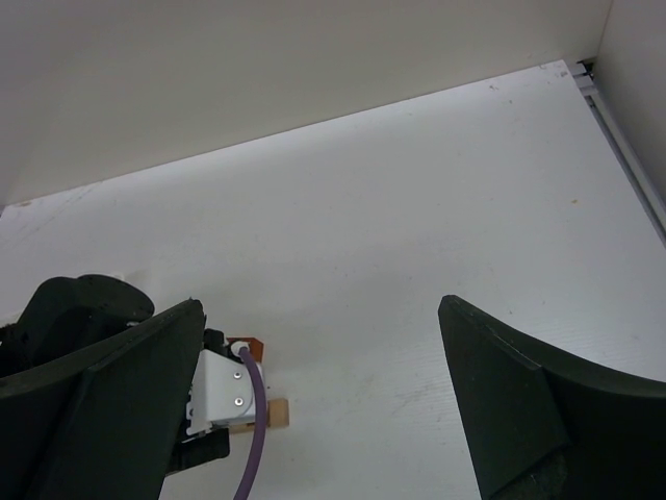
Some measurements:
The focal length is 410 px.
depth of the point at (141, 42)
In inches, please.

22.4

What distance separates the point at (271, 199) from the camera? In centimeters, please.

65.5

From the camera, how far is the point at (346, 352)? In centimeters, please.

49.9

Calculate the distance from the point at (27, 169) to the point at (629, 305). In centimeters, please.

98.4

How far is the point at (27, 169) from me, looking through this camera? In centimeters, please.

77.2

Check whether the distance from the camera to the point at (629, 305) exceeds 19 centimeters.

yes

